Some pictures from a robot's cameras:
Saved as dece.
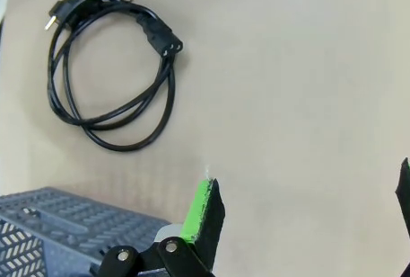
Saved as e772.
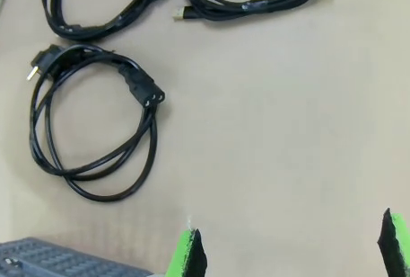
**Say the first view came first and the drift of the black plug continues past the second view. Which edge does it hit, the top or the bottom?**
the bottom

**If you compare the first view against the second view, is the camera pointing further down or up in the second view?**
up

